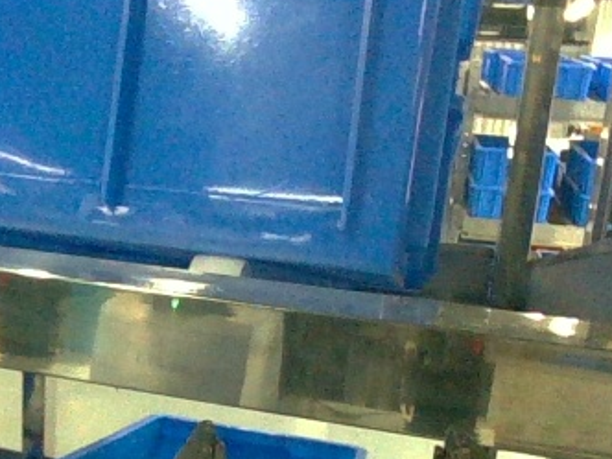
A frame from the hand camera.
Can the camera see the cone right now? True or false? False
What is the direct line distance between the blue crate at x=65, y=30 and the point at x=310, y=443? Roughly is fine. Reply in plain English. They're about 835 mm apart.
